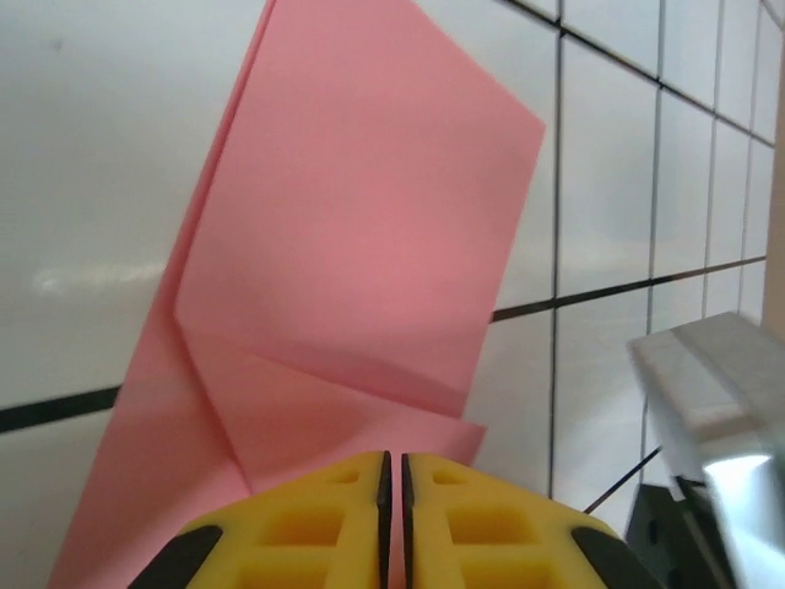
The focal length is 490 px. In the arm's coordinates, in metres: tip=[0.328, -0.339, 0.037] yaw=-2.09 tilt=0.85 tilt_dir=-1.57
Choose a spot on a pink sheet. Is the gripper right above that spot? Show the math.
Pink sheet: pixel (331, 281)
Spot straight below the gripper: (313, 437)
Error right in the picture ≈ 0.006 m
Error up in the picture ≈ 0.037 m
Picture right, in the arm's axes = (cos(yaw), sin(yaw)) = (cos(-2.09), sin(-2.09)) = (-0.496, -0.868)
Picture up, in the arm's axes = (-sin(yaw), cos(yaw)) = (0.868, -0.496)
Move = error right × picture right + error up × picture up = 0.006 × (-0.496, -0.868) + 0.037 × (0.868, -0.496) = (0.029, -0.024) m
New position = tip + move = (0.328, -0.339) + (0.029, -0.024) = (0.357, -0.363) m
Distance to move = √(0.029² + (-0.024)²) = 0.038 m
Lined up (within 0.02 m)? 0.038 ≥ 0.02, so no
